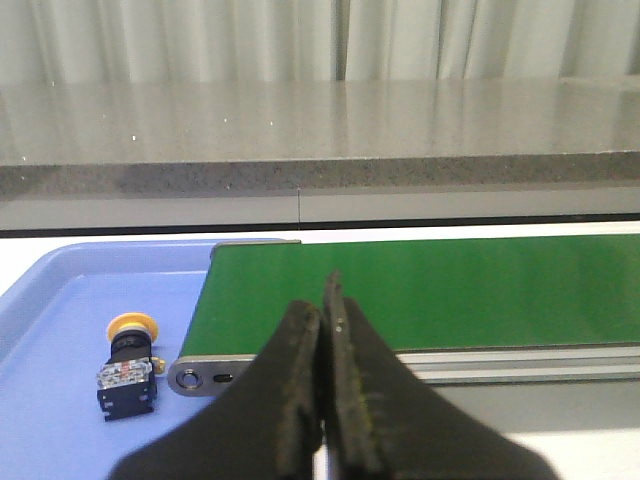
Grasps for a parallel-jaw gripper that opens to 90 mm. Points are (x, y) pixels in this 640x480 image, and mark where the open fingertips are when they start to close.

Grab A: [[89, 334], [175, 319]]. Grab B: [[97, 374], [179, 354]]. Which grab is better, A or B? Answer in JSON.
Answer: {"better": "B", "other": "misses"}

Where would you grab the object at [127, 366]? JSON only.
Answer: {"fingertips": [[109, 343], [127, 417]]}

